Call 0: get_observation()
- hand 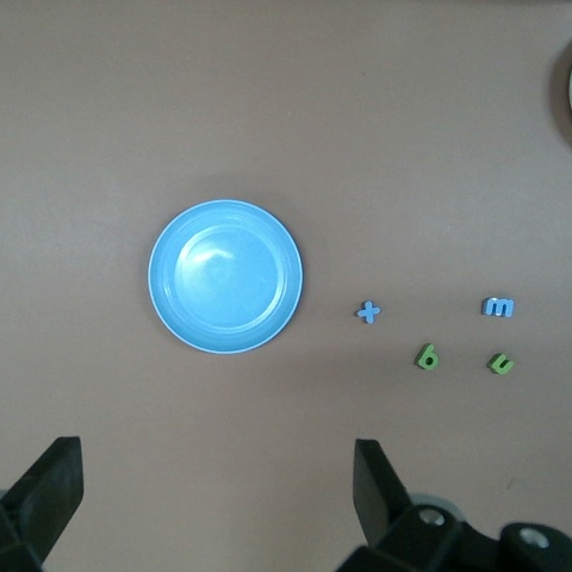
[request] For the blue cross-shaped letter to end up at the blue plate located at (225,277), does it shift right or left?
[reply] Left.
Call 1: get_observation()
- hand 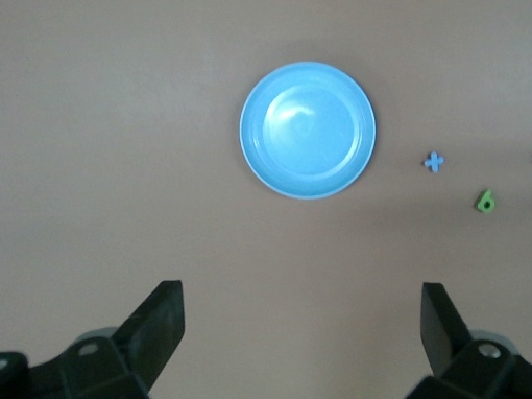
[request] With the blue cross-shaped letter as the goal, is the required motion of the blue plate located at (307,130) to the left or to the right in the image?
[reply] Right.
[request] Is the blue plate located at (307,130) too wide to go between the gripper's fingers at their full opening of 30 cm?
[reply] No.
